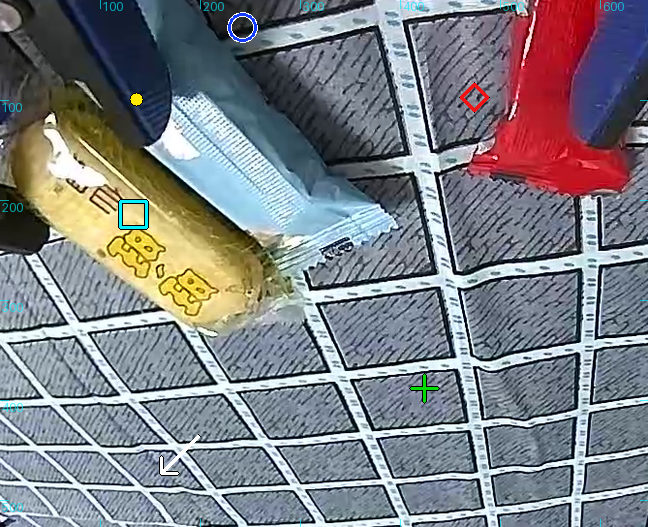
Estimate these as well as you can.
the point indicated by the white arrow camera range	264 millimeters
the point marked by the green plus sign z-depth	202 millimeters
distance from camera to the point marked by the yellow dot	97 millimeters
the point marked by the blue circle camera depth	124 millimeters
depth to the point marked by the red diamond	131 millimeters
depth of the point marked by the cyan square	144 millimeters
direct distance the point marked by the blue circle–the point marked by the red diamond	55 millimeters
